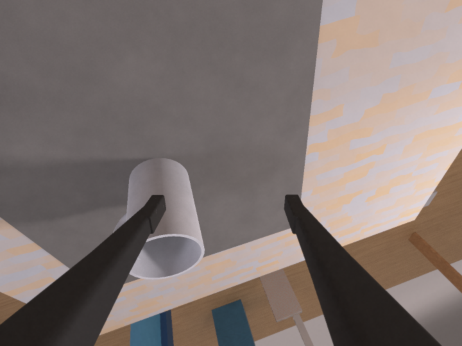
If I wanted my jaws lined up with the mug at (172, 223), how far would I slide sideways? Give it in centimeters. 4.5 centimeters left
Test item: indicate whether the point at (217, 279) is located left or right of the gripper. left
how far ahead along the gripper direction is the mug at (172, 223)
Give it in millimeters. about 16 millimeters
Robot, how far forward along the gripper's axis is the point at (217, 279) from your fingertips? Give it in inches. about 8.8 inches
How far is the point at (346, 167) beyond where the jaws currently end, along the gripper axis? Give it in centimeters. about 20.7 centimeters
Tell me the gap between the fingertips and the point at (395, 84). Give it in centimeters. about 28.4 centimeters
